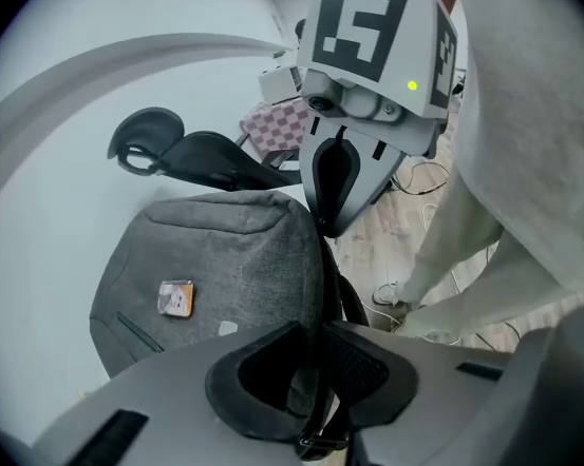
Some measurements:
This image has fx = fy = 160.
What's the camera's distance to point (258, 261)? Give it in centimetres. About 15.6 centimetres
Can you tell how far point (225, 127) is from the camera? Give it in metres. About 1.086 metres
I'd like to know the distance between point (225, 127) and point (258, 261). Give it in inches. About 53.2 inches
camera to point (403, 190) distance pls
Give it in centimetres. About 124.1 centimetres
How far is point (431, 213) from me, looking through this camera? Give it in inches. About 41.1 inches
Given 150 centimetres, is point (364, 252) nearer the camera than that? Yep
